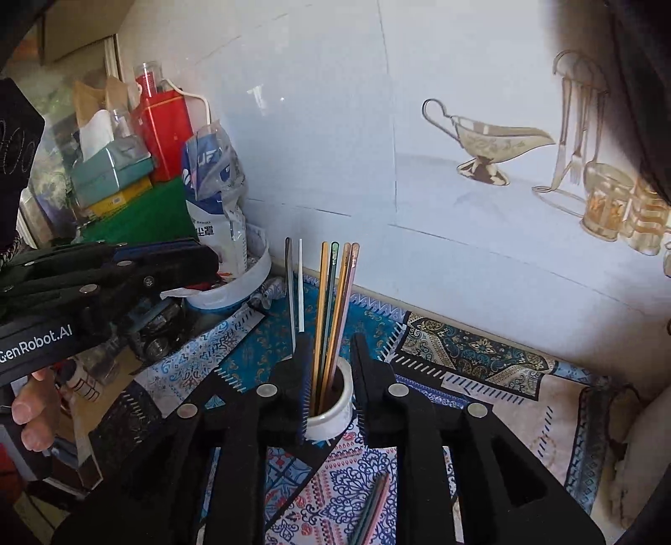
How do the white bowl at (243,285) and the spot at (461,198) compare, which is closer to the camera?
The spot at (461,198) is the nearer one.
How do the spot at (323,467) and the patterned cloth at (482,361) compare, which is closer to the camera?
The spot at (323,467) is the nearer one.
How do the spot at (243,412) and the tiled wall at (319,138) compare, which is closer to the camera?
The spot at (243,412) is the nearer one.
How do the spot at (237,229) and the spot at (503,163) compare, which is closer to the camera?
The spot at (503,163) is the nearer one.
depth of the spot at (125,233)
37.8 centimeters, roughly.
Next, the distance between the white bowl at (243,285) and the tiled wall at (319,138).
It comes to 25.6 centimeters.
